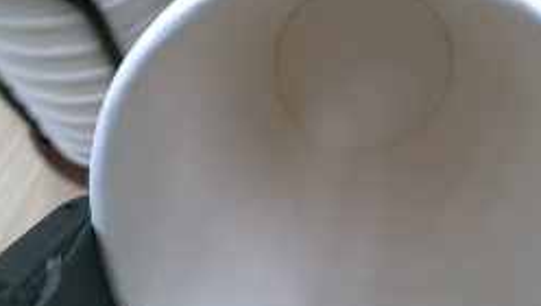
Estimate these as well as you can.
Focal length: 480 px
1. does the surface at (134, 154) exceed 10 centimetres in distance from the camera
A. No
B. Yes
A. No
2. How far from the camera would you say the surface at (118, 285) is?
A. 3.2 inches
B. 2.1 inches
A. 3.2 inches
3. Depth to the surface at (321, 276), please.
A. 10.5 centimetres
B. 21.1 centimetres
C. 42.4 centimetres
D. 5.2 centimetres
A. 10.5 centimetres
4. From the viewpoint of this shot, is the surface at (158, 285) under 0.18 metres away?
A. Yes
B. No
A. Yes
